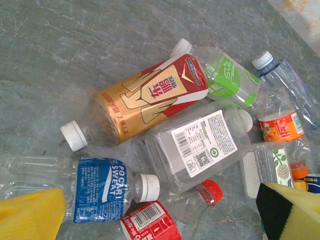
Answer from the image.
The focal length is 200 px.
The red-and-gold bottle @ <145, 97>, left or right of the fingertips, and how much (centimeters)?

Measured sideways from the fingers, the position of the red-and-gold bottle @ <145, 97> is 1.7 cm left.

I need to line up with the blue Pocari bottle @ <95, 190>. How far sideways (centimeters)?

For the fingers to line up with the blue Pocari bottle @ <95, 190>, the hand should shift 6.0 cm left.

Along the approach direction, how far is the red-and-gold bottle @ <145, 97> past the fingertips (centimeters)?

The along-axis distance from the fingertips to the red-and-gold bottle @ <145, 97> works out to 13.5 cm.

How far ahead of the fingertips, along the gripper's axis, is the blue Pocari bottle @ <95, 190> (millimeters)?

Depth-wise, along the approach, the blue Pocari bottle @ <95, 190> lies in front of the fingers by 66 mm.

